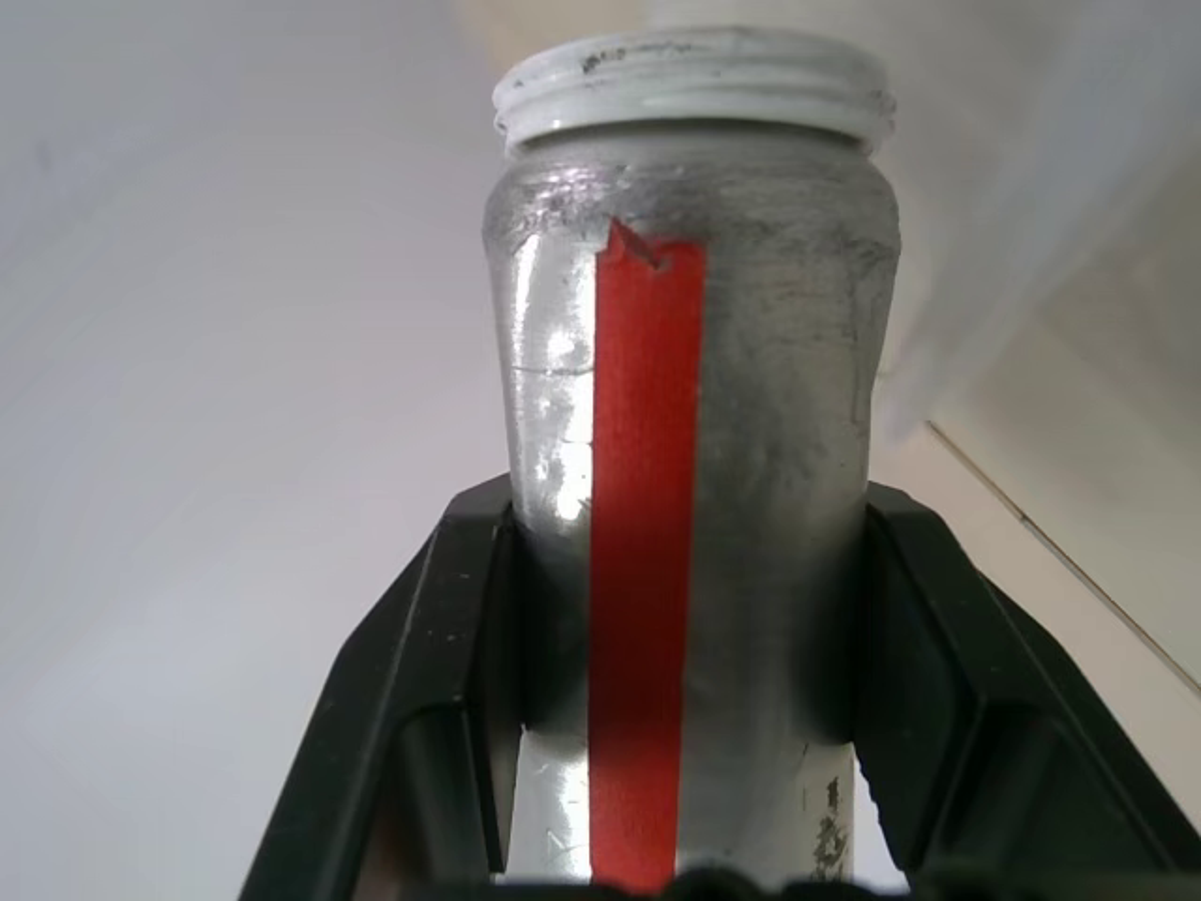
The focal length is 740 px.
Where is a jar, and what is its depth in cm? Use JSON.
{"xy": [691, 488], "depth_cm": 6.6}
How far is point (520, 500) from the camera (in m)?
0.077
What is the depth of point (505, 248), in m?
0.070
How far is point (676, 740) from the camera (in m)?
0.073
